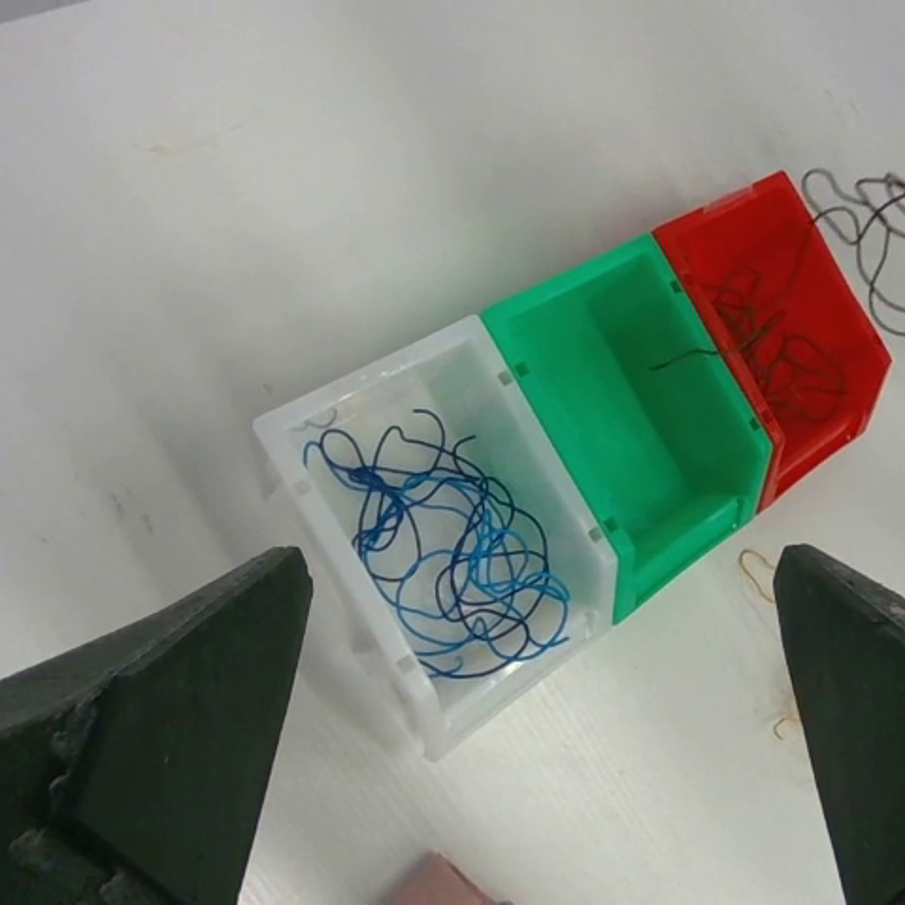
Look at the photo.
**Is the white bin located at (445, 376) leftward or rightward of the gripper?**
left

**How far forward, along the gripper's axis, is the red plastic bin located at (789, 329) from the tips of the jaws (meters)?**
approx. 0.334 m

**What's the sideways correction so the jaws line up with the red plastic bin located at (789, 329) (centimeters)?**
right 16.6 cm

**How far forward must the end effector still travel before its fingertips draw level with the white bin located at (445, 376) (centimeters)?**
approx. 22.5 cm

